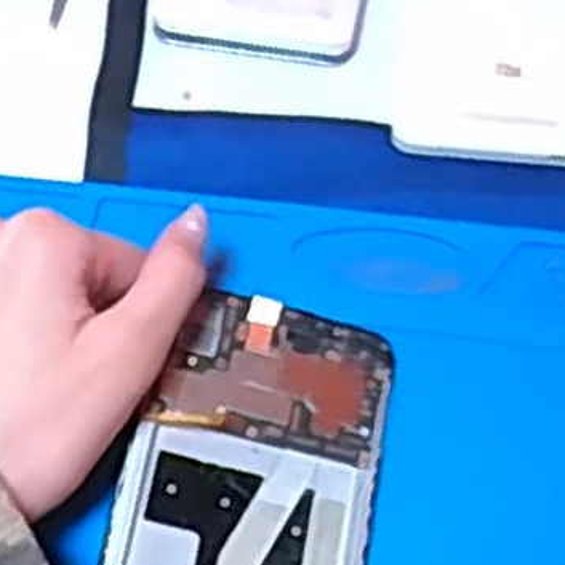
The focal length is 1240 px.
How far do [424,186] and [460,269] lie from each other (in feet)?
0.12

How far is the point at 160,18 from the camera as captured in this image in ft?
1.47

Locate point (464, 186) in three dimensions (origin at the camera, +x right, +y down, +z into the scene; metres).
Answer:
(0.060, -0.032, 0.417)

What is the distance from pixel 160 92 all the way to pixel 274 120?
0.04 m

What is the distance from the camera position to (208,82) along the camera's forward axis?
43.7cm

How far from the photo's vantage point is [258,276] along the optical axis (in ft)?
1.30

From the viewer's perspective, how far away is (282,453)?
354mm

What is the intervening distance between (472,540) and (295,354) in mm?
74

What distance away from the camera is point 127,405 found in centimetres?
33.1

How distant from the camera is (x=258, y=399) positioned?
0.36 m

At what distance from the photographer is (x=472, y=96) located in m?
0.43

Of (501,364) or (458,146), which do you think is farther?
(458,146)

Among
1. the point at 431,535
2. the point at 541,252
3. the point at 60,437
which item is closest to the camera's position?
the point at 60,437

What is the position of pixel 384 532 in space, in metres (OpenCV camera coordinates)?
(0.030, 0.072, 0.356)

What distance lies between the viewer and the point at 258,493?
1.136 ft

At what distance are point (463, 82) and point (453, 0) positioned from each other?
0.04 m

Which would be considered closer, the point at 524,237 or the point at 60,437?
the point at 60,437

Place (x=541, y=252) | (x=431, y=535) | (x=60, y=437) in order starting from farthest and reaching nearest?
(x=541, y=252) > (x=431, y=535) > (x=60, y=437)

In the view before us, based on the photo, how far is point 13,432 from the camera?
31.8 cm

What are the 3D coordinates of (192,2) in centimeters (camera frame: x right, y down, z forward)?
(-3.2, -9.8, 44.5)

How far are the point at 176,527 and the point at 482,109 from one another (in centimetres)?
18.2

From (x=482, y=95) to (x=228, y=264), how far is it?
0.351 feet
